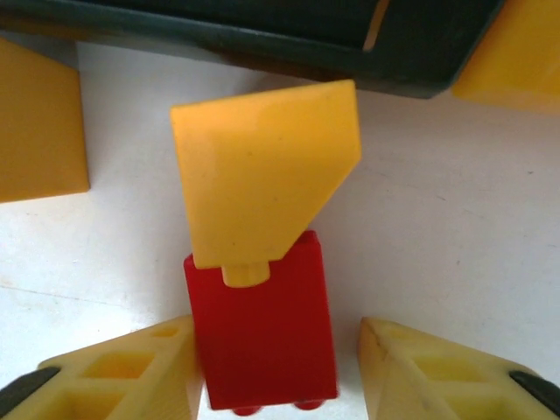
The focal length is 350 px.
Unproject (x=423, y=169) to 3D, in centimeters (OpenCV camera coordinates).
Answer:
(3.7, -1.0, 8.7)

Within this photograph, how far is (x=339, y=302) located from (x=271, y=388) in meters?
0.03

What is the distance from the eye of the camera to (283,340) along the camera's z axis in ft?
0.26

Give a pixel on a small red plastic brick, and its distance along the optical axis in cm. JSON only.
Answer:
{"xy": [262, 337], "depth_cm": 7.8}

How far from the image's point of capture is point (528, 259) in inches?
3.52

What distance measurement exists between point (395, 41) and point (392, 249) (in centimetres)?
5.4

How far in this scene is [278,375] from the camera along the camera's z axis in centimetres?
8.0

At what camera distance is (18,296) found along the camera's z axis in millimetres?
97

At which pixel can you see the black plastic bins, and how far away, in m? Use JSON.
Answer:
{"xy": [262, 38], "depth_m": 0.055}

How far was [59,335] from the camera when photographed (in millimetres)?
98

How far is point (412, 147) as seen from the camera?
0.09 m

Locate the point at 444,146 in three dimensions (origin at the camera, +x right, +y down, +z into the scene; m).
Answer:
(0.042, -0.016, 0.086)

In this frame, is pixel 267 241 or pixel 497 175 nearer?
pixel 267 241

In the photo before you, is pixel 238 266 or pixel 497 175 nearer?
pixel 238 266

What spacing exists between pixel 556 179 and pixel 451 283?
0.04m

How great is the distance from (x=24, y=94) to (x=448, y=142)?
0.316 feet

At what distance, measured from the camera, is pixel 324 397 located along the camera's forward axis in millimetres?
81

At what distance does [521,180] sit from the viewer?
0.09 meters

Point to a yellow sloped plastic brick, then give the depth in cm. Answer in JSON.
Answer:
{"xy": [262, 166], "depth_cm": 5.8}
